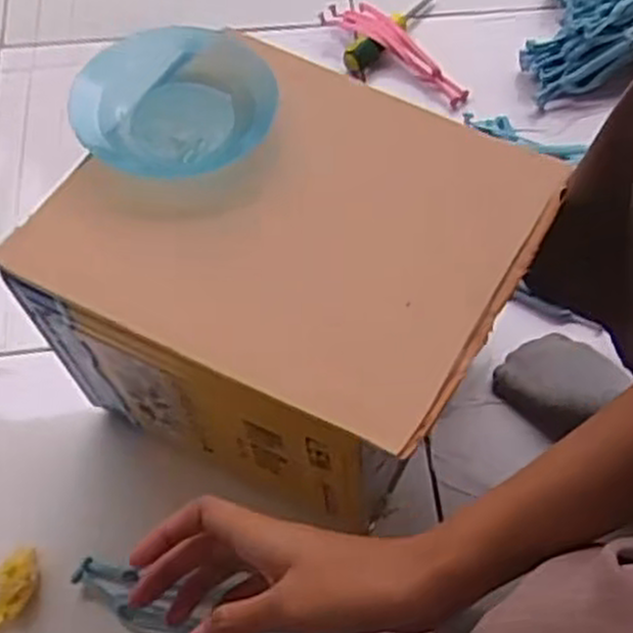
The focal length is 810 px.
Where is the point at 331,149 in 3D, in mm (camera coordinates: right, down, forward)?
(12, -109, 543)

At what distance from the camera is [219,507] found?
0.38 m

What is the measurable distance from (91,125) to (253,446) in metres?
0.23

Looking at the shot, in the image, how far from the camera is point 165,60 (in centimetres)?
57.4

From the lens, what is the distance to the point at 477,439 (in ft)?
2.21

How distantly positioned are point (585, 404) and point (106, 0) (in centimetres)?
111.4

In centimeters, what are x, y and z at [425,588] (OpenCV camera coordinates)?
(4.5, 11.2, 32.9)

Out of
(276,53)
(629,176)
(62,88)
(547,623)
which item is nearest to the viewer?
(547,623)

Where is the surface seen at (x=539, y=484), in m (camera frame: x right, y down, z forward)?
(0.097, 0.073, 0.341)

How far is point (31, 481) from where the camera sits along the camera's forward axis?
0.96m

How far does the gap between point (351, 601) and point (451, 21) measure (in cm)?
77.7

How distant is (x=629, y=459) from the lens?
33.6 centimetres

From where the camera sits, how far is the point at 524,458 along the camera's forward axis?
667 mm

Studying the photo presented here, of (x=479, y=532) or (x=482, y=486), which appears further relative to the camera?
(x=482, y=486)

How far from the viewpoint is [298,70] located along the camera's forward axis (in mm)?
558

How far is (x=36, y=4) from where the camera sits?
1.41 m

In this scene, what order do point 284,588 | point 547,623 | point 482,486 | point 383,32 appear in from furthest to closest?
1. point 383,32
2. point 482,486
3. point 284,588
4. point 547,623

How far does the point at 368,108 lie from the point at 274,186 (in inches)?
3.34

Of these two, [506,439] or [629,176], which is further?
[506,439]

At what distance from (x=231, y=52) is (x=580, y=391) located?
384 mm

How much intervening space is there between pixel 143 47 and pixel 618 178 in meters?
0.32

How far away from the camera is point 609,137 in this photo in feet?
1.49

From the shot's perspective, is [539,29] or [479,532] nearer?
[479,532]
